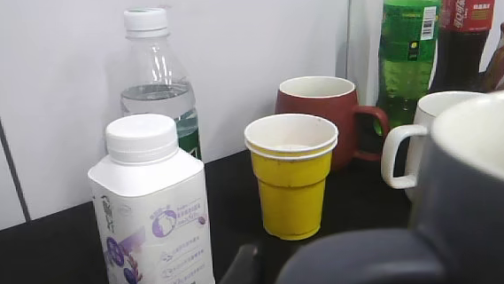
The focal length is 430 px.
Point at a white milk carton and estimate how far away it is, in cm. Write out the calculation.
Location: (152, 220)
Edges: (99, 231), (207, 210)
Span in pixels = √((207 - 99)² + (231 - 210)²) = 110 px
Real span ≈ 6.6 cm
Depth = focal length · real span / span in pixels = 430 · 6.6 / 110 = 25.8 cm
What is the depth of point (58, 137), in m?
0.376
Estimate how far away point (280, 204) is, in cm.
32.5
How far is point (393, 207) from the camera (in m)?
0.373
